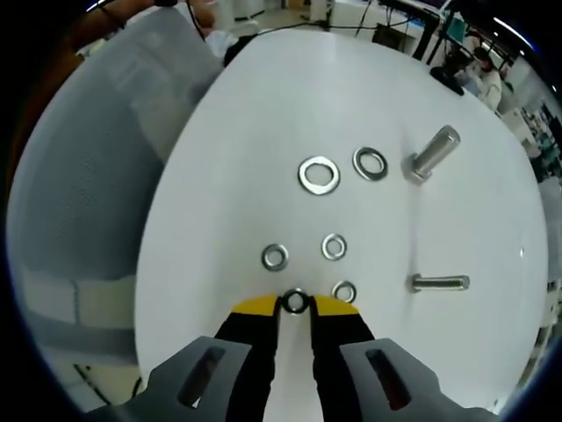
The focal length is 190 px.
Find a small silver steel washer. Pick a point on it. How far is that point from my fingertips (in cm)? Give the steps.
Where the fingertips would meet: at (292, 300), depth ≈ 12.5 cm
Small silver steel washer: at (332, 237), depth ≈ 13.3 cm
Forward = object depth - fingertip depth = 13.3 - 12.5 = 0.8 cm
Right of the fingertips ≈ 2.9 cm
Down from the fingertips ≈ -4.5 cm
Straight-line distance = √(forward² + right² + down²) = √(0.8² + 2.9² + (-4.5)²) = 5.4 cm
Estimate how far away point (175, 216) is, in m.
0.14
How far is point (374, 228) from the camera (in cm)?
13.4
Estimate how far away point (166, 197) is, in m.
0.14
